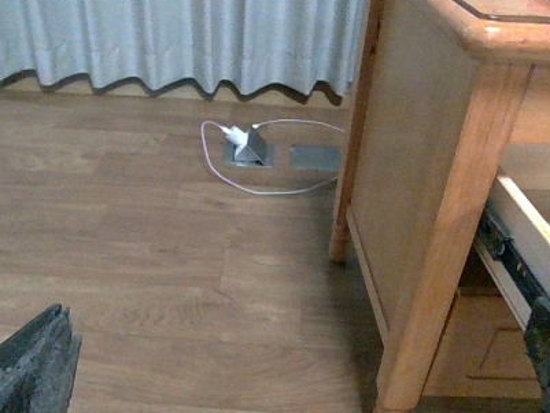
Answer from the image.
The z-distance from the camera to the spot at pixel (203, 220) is one hundred seven centimetres.
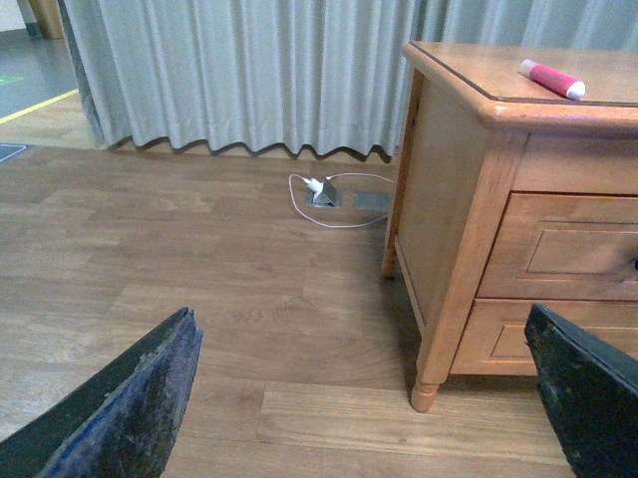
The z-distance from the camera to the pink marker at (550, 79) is thirty-nine centimetres.
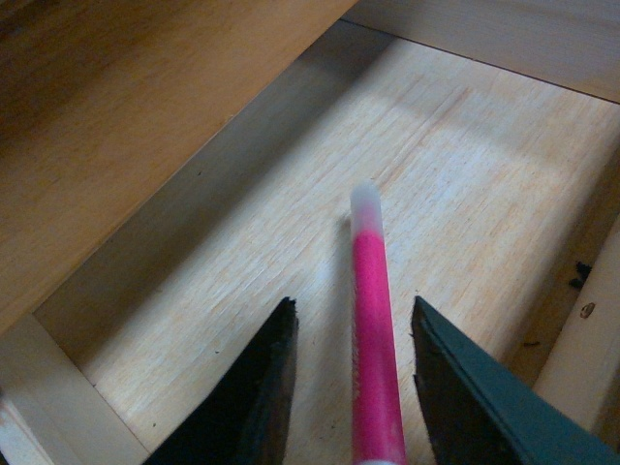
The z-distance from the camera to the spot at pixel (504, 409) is six centimetres.
